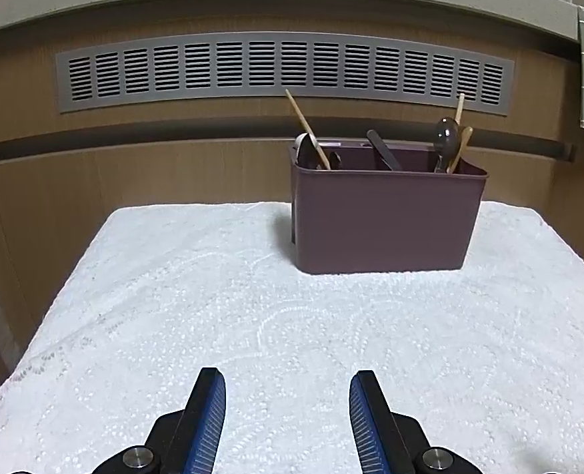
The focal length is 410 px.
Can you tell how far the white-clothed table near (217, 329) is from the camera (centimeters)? 31.6 cm
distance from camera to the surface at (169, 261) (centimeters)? 40.0 cm
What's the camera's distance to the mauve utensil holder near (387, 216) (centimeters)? 36.8 cm
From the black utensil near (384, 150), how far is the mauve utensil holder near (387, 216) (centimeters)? 8.1 cm
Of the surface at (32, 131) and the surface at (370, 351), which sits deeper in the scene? the surface at (32, 131)
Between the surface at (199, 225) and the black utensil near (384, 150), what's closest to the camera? the black utensil near (384, 150)
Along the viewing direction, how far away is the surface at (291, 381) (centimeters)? 27.1 cm
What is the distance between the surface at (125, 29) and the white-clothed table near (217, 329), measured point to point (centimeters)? 36.8 cm
